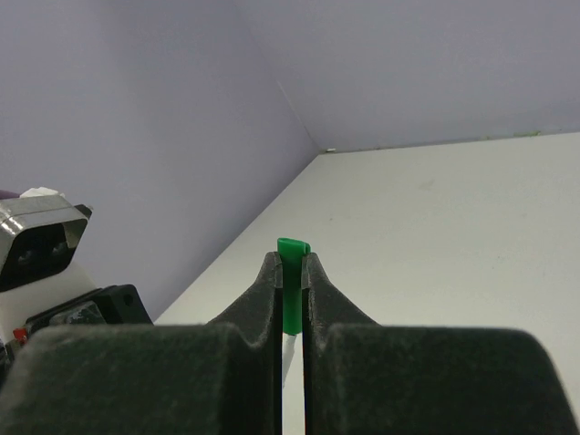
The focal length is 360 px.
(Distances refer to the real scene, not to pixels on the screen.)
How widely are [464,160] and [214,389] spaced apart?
24.68 inches

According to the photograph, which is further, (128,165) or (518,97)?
(128,165)

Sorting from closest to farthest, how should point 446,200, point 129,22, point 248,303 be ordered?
1. point 248,303
2. point 446,200
3. point 129,22

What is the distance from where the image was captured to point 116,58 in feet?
2.184

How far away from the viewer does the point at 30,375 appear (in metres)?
0.032

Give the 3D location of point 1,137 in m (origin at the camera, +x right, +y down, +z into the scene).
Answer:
(-0.464, -0.129, 0.578)

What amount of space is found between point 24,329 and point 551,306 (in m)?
0.403

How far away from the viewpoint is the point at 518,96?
54.3 cm

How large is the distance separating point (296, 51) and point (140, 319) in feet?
2.323

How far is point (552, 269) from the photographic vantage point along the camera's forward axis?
353mm

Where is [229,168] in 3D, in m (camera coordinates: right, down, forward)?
(-0.138, -0.112, 0.820)

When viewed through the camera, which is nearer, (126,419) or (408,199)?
(126,419)

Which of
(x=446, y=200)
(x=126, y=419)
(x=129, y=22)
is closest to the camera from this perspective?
(x=126, y=419)

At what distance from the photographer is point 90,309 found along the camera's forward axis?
0.627 ft

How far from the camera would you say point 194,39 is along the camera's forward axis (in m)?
0.746

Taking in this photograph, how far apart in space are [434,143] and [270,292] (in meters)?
0.696

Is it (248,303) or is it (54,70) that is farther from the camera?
(54,70)

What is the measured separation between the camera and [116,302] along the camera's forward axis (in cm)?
20.6

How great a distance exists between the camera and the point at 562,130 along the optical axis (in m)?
0.530

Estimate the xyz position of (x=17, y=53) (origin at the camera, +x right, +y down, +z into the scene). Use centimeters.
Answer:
(-43.8, -26.4, 58.1)

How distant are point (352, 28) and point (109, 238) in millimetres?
598

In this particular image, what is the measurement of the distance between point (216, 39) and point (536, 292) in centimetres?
74.5

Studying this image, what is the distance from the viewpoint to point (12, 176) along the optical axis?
0.590 meters
